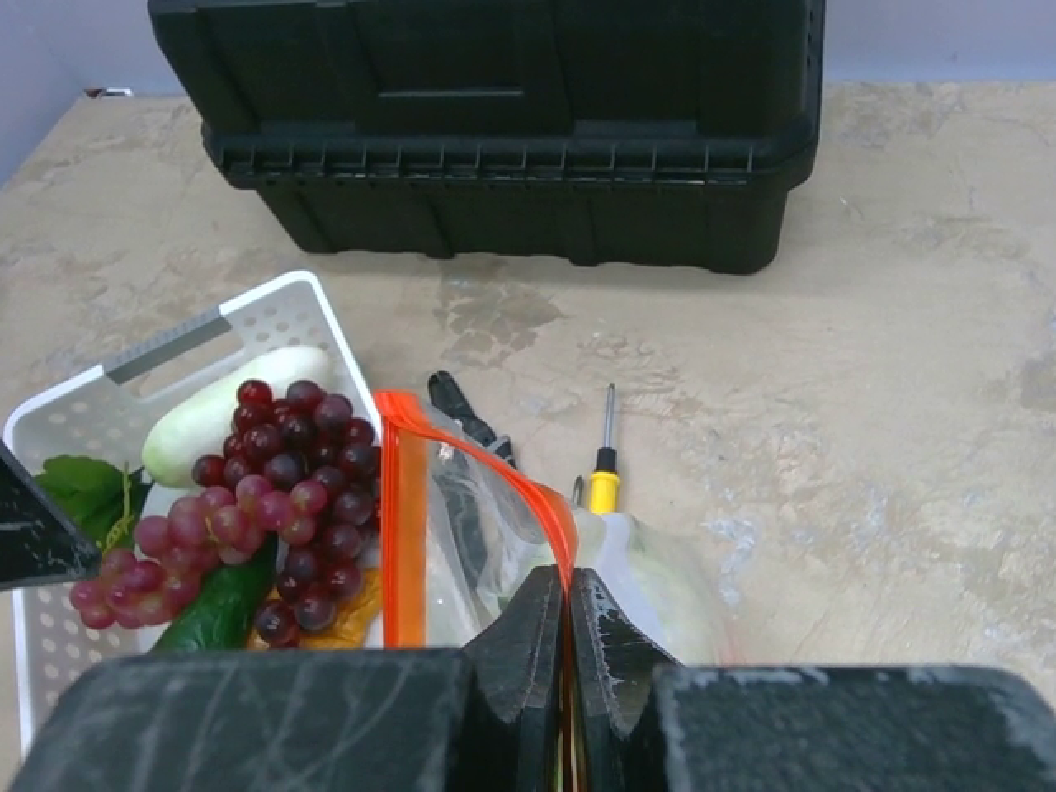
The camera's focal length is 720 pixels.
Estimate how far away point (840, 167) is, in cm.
55.7
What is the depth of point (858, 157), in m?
0.560
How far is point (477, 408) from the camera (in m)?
0.489
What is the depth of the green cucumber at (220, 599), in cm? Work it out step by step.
True size ~ 3.2 cm
Edge pixels: (203, 586), (251, 623)
Apparent size = sqrt((251 - 203)**2 + (623 - 586)**2) = 61 px
Depth = focal length * true size / apparent size = 720 * 3.2 / 61 = 37.8 cm
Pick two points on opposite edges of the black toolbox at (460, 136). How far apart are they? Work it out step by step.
True size ~ 40.7 cm
Edge pixels: (205, 136), (817, 136)
Apparent size = 817 - 205 = 612 px
